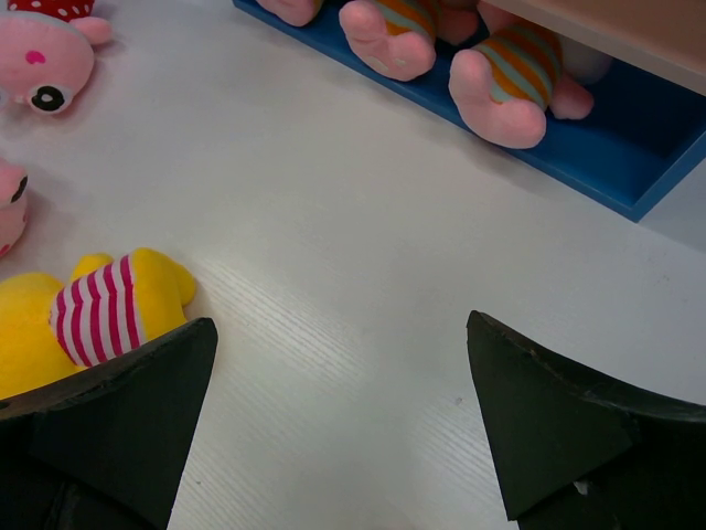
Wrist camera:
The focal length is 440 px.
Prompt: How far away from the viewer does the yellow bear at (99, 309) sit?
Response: approx. 292 mm

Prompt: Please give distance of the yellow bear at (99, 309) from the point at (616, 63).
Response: approx. 502 mm

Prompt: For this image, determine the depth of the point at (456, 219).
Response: approx. 387 mm

